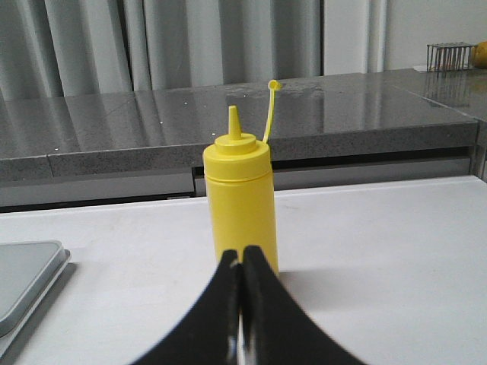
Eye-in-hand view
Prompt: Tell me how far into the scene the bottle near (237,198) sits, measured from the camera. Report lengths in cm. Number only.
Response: 32.1

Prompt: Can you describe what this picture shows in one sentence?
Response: A yellow squeeze bottle stands on a white surface in front of a dark grey counter, with the dark tips of a gripper at the bottom of the view.

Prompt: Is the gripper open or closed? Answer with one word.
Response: Closed

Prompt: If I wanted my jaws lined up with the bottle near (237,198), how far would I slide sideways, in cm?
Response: 0.7 to the left

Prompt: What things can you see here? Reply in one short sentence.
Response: I can see a yellow squeeze bottle, a white surface, a dark grey counter, part of a grey object with a dark edge, and dark gripper tips.

